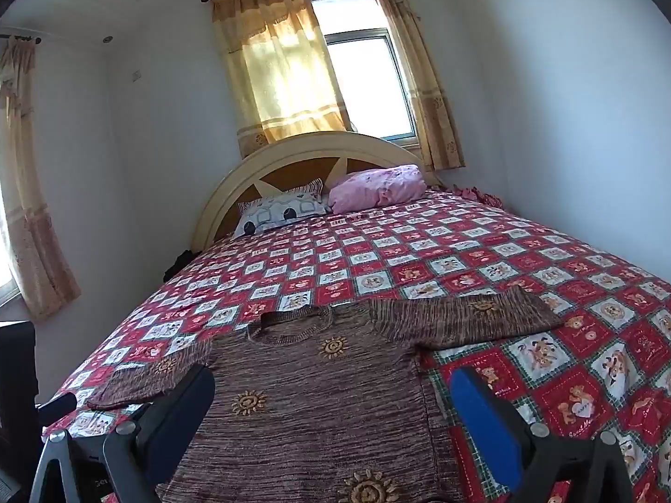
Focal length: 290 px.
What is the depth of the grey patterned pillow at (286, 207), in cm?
184.4
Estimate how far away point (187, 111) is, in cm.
167.8
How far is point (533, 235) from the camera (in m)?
0.679
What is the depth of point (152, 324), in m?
0.756
